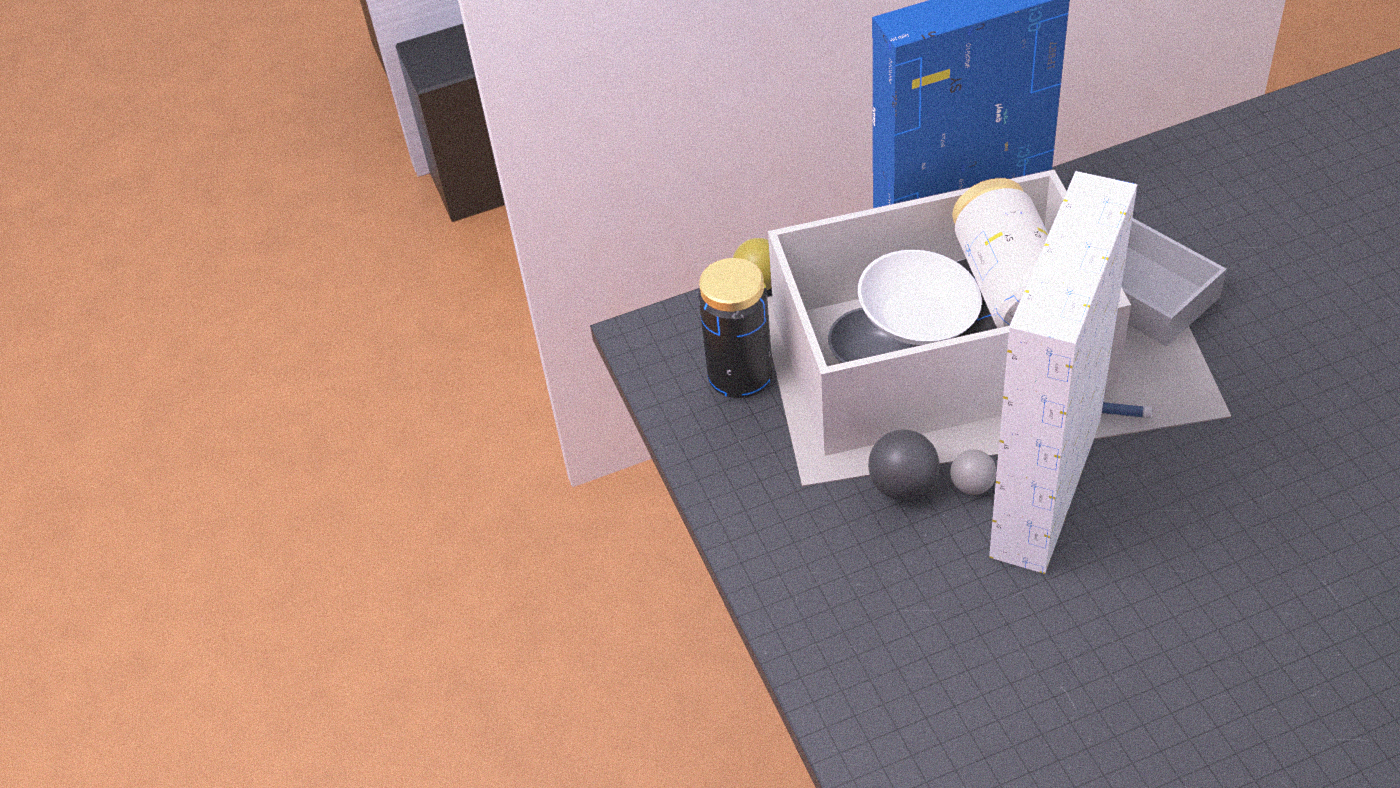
- dist the box located at <964, 94> to the bowl located at <919, 296>: 20 cm
- dist the ball located at <973, 472> to the jar located at <1000, 242>: 22 cm
- dist the point at <865, 375> to the point at <303, 420>: 128 cm
- dist the point at <857, 535> to the point at <827, 204>: 77 cm
- dist the point at <1189, 697> to the point at <391, 59>: 180 cm
- more distant: the point at <303, 420> or the point at <857, 535>: the point at <303, 420>
- measured depth of the ball located at <973, 472>: 152 cm
- the jar located at <1000, 242> z-depth: 155 cm
